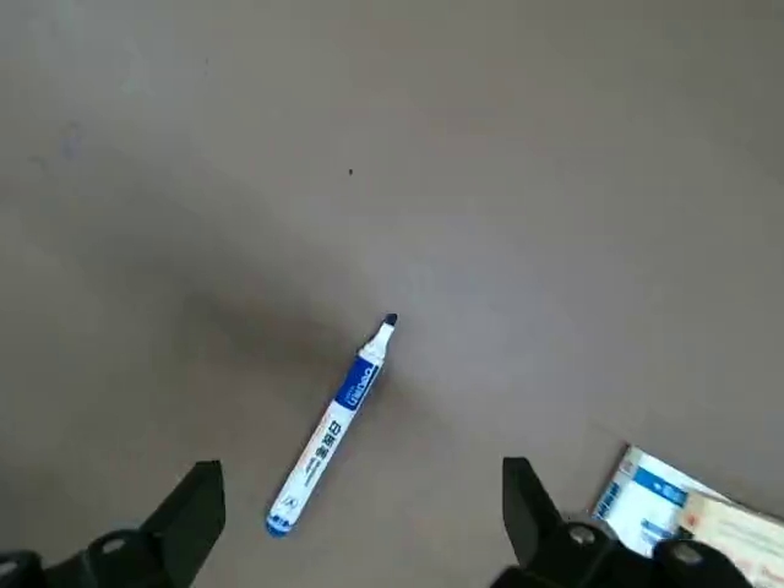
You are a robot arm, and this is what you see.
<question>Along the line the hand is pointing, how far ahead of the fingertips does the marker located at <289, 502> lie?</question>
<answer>0.092 metres</answer>
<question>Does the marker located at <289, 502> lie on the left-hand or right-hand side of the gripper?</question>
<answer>left</answer>
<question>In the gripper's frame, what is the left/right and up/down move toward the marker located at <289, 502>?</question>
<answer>0.048 metres to the left / 0.068 metres down</answer>
